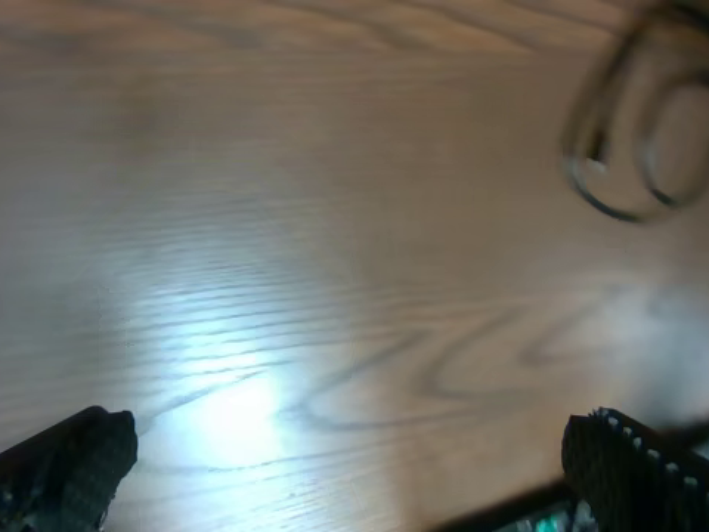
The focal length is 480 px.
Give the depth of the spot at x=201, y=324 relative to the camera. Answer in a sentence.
The distance from the camera to the spot at x=201, y=324 comes out to 27 cm.
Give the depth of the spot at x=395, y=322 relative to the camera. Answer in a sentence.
The distance from the camera to the spot at x=395, y=322 comes out to 32 cm.
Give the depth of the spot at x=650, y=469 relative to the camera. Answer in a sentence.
The distance from the camera to the spot at x=650, y=469 comes out to 8 cm.
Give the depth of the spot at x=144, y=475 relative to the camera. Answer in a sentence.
The distance from the camera to the spot at x=144, y=475 comes out to 29 cm.
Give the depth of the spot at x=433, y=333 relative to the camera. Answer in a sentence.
The distance from the camera to the spot at x=433, y=333 comes out to 34 cm.
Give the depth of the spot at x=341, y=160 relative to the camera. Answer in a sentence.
The distance from the camera to the spot at x=341, y=160 comes out to 27 cm.
